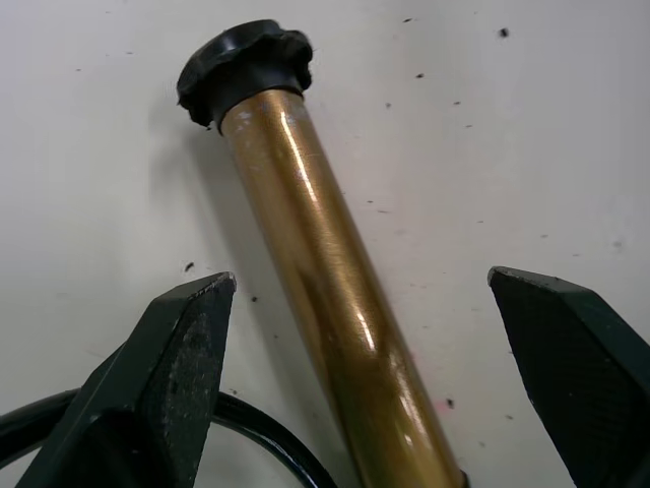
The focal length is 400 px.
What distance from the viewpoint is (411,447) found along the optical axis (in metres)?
0.110

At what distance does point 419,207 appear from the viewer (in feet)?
0.473

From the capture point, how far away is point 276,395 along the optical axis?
13.0cm

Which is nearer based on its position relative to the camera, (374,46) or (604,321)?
(604,321)

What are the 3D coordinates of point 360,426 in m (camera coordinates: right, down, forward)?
(0.011, 0.052, 0.113)

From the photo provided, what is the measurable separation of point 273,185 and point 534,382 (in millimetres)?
86

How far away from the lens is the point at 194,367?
0.245ft

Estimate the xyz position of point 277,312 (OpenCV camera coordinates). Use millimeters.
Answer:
(-15, 24, 137)

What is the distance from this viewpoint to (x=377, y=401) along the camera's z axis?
0.112 metres

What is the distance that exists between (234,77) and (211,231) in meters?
0.052

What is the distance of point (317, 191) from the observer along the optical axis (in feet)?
0.404

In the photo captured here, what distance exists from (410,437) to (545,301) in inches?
2.21

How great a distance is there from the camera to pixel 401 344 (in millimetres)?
120

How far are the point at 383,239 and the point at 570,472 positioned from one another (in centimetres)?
8.5

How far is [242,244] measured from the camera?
142 mm

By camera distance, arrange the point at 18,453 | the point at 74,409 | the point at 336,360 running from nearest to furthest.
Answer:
the point at 74,409 → the point at 18,453 → the point at 336,360

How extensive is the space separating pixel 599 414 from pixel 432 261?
7.7cm

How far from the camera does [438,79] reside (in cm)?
15.5

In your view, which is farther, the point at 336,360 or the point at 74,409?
the point at 336,360

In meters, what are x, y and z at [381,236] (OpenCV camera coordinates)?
(0.021, -0.002, 0.142)

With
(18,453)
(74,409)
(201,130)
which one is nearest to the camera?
(74,409)

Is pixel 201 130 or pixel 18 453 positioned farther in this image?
pixel 201 130

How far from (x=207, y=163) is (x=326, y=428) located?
101 millimetres
